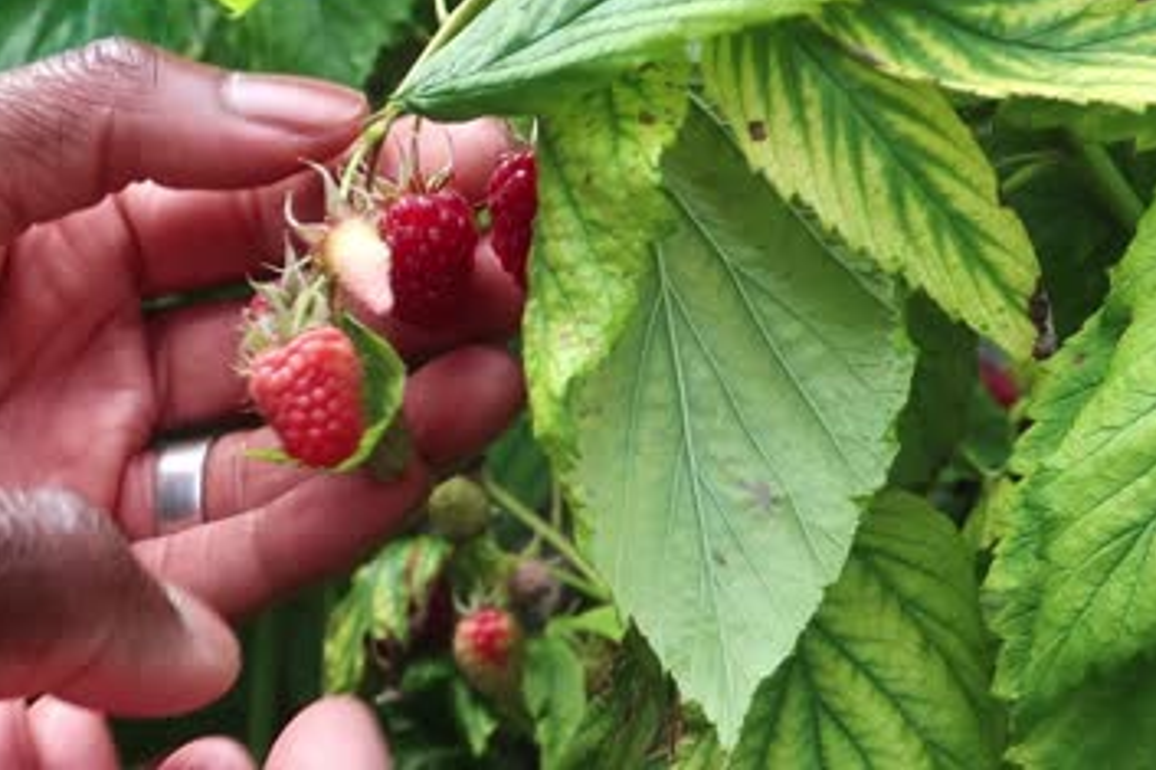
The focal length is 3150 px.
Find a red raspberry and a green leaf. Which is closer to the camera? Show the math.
Red raspberry: pixel (312, 394), depth ≈ 43.7 cm
Green leaf: pixel (738, 427), depth ≈ 39.1 cm
Depths: 39.1 < 43.7
Answer: green leaf
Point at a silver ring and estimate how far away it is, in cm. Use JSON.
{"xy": [181, 483], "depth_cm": 53.8}
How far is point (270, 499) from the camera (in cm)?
52.4
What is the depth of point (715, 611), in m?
0.38
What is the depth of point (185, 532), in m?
0.53
